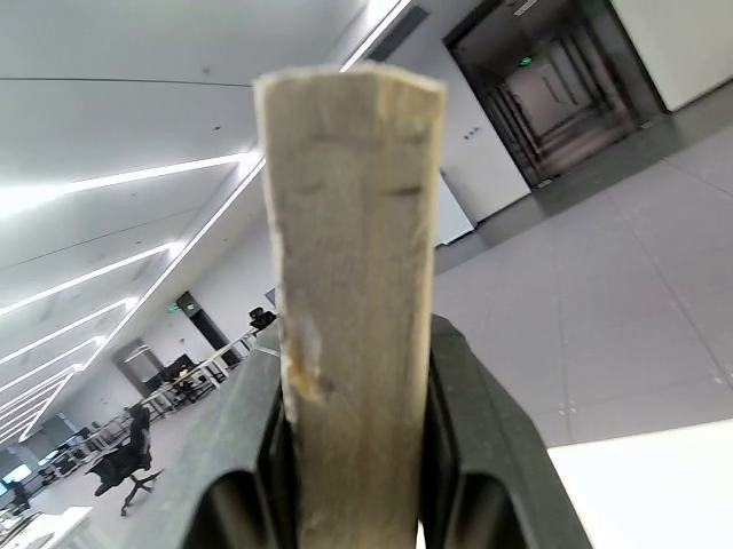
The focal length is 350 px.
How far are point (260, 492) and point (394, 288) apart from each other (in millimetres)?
38

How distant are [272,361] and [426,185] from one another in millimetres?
43

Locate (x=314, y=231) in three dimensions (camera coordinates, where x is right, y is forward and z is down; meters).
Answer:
(-0.008, 0.057, -0.010)

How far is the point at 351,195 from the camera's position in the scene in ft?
0.185

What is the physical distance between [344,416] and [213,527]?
24mm

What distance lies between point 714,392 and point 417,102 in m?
1.346

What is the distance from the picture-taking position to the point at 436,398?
0.060 m

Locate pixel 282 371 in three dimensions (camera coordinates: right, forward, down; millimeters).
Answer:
(-15, 62, 14)

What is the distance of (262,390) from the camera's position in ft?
0.206

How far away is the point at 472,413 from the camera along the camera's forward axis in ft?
0.190

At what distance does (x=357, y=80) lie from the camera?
2.08 inches

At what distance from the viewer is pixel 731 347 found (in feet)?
3.313

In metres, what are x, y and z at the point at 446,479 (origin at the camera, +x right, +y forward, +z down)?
(0.013, 0.054, 0.029)

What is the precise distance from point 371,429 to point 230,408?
0.081 feet

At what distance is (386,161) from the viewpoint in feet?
0.183

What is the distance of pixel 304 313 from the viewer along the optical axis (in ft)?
0.190

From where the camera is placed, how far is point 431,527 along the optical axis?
0.206 ft
